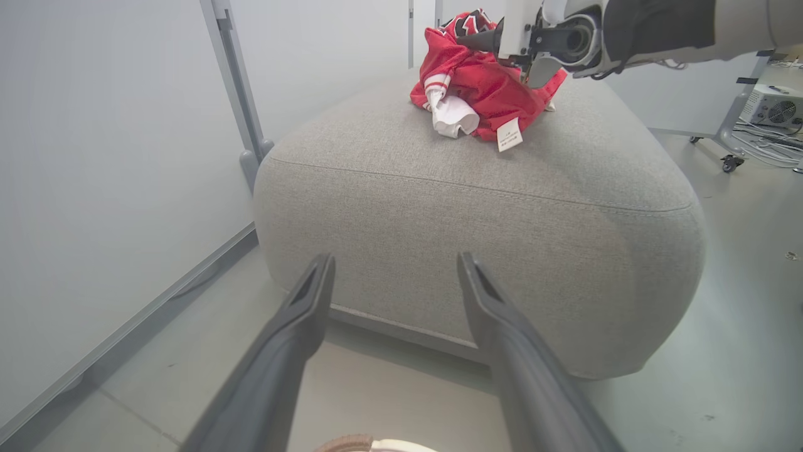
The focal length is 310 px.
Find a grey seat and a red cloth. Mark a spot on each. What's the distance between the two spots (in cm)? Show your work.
Grey seat: at (569, 209), depth ≈ 29.5 cm
Red cloth: at (461, 69), depth ≈ 35.2 cm
Difference in the image plane ≈ 19.2 cm
Depth difference = 35.2 - 29.5 = 5.7 cm
Total distance = sqrt(difference in the image plane^2 + depth difference^2) = sqrt(19.2^2 + 5.7^2) = 20.0 cm
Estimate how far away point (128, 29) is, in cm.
42.3
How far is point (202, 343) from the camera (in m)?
0.556
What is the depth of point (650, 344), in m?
0.338
